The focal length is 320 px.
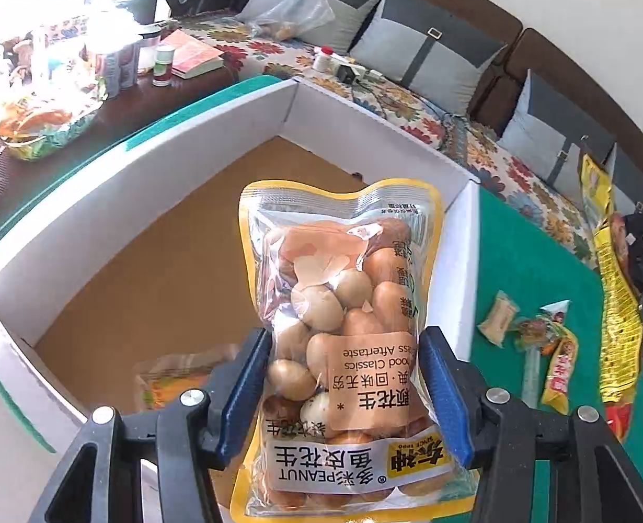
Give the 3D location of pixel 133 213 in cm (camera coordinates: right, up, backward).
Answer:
(-17.5, 4.2, -26.0)

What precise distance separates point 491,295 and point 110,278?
0.471 meters

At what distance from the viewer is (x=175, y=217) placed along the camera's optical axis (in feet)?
1.030

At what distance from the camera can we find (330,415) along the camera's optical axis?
93 millimetres

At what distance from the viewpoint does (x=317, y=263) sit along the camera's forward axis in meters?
0.120

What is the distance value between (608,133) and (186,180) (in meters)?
1.728

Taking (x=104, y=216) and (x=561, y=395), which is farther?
(x=561, y=395)

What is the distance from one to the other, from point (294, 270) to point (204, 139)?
25.0 cm

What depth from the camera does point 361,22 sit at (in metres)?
1.093

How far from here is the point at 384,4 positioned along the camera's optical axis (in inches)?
40.14

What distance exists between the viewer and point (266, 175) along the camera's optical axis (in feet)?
1.327

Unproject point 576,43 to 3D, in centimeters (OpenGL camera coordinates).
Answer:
(116.9, 101.7, -86.9)

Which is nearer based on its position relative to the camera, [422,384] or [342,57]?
[422,384]

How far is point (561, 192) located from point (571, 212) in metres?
0.124

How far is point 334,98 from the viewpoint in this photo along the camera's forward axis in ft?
1.343

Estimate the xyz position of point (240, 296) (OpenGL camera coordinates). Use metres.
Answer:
(-0.075, -0.033, -0.291)

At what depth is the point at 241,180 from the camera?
0.383 meters

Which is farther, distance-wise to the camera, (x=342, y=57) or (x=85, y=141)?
(x=342, y=57)

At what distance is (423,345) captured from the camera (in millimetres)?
102

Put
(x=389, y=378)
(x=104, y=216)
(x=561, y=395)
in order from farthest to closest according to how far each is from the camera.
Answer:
(x=561, y=395) → (x=104, y=216) → (x=389, y=378)

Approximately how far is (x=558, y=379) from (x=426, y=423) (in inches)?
15.50

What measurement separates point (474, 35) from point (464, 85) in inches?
9.60

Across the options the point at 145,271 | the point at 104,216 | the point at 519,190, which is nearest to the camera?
the point at 104,216
